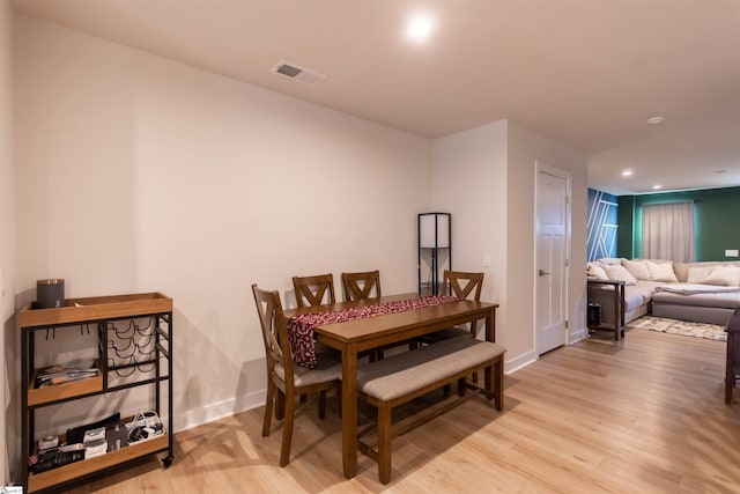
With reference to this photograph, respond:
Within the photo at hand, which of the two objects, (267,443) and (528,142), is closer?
(267,443)

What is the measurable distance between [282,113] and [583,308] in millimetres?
4470

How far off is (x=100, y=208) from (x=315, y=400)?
2056 millimetres

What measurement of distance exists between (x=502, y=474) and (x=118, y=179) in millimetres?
2819

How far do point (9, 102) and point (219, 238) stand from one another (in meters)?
1.24

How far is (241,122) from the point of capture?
8.78 feet

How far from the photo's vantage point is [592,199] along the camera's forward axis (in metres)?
7.62

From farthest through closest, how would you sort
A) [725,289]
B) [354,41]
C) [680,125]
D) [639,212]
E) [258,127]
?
1. [639,212]
2. [725,289]
3. [680,125]
4. [258,127]
5. [354,41]

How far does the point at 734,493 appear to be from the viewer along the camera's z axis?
1.82m

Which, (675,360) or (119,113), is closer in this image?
(119,113)

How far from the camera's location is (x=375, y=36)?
2088 mm

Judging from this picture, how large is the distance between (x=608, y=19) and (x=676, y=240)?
8195mm

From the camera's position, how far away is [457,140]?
3.88 meters

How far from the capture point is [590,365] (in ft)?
12.3

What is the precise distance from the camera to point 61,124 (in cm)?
203

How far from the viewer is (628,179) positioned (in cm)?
670

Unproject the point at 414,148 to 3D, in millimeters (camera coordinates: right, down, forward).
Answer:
(487, -1074, 3943)

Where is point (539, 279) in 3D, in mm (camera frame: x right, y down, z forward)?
(1850, 354, 3939)

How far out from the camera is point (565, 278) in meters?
4.43

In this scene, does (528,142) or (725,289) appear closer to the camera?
(528,142)

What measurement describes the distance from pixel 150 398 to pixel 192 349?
37 centimetres

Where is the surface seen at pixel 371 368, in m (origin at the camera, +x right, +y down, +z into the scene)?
(0.01, 0.77, 2.29)

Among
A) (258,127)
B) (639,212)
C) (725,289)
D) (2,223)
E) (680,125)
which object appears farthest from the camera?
(639,212)
